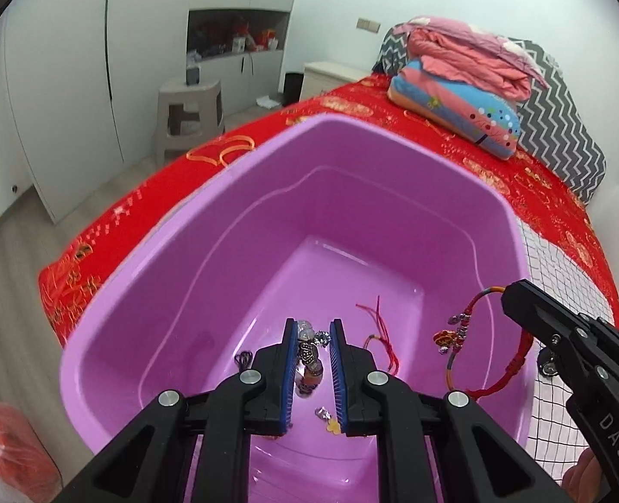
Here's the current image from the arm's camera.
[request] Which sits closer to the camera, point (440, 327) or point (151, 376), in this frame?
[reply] point (151, 376)
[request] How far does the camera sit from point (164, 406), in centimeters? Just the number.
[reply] 6.0
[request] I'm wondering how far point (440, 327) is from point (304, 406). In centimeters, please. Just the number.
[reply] 17.8
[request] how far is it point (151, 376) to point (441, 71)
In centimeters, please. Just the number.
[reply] 122.5
